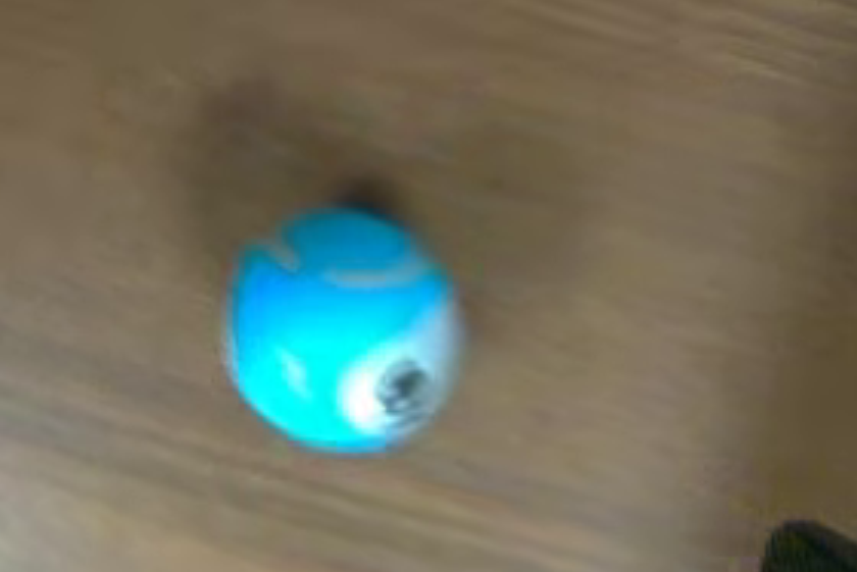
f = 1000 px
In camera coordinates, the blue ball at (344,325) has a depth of 23.5 cm.
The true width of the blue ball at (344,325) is 5.9 cm.
